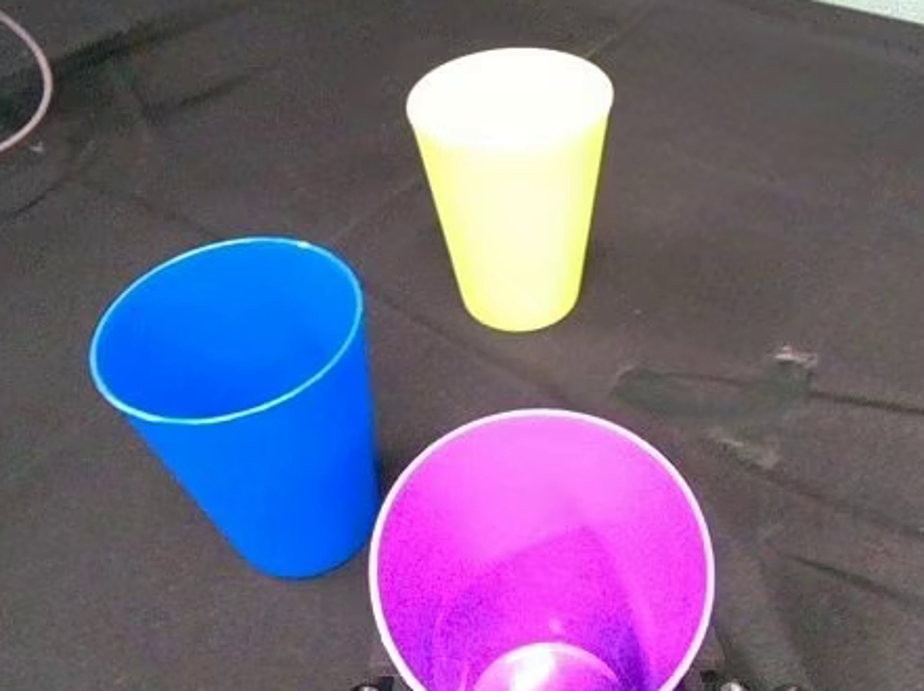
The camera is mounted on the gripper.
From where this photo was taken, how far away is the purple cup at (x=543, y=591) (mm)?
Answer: Approximately 189 mm.
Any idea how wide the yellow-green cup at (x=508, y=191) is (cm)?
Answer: I'd estimate 5.5 cm.
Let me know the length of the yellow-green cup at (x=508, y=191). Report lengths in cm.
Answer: close to 9.4 cm
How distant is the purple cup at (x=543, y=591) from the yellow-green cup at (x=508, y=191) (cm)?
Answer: I get 12.1 cm.
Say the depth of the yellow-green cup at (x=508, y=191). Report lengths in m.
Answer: I'd estimate 0.249 m.
